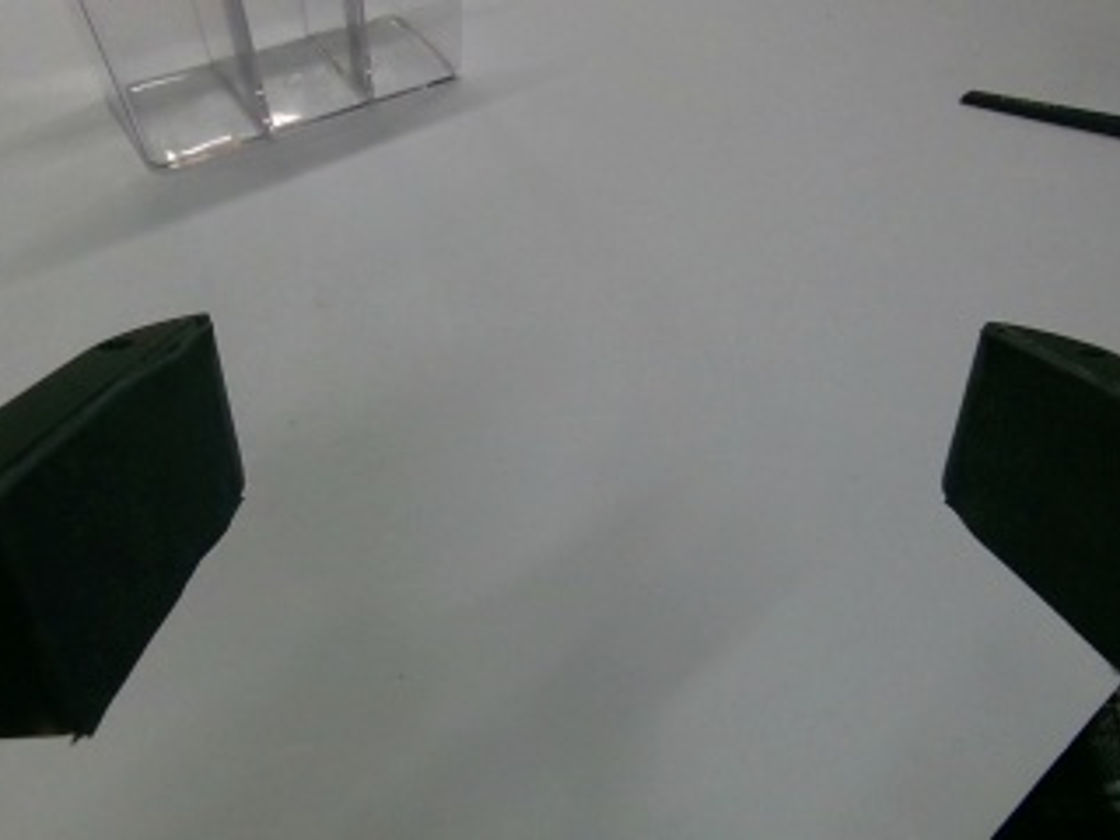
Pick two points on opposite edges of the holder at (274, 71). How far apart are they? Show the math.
Real size ≈ 11.6 cm
Edge pixels: (106, 84), (432, 84)
Size in the image = 432 - 106 = 326 px
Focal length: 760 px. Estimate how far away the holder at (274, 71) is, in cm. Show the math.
Distance = focal length × real size / size in the image = 760 × 11.6 / 326 = 27.0 cm
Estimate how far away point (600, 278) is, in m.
0.25
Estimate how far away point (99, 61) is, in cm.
23.4
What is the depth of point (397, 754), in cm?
15.8
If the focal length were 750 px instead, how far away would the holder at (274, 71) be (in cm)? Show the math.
Distance = focal length × real size / size in the image = 750 × 11.6 / 326 = 26.7 cm
